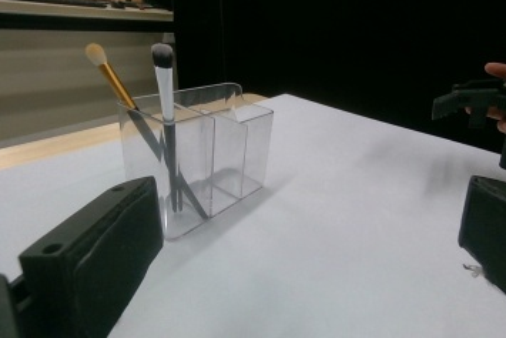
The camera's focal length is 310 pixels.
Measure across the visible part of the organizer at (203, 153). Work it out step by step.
Real span: about 12.9 cm
Opposite edges: (125, 172), (267, 150)
Span in the image = sqrt((267 - 125)^2 + (172 - 150)^2) = 144 px
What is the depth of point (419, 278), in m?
0.246
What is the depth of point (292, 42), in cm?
138.9
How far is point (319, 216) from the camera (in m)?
0.303
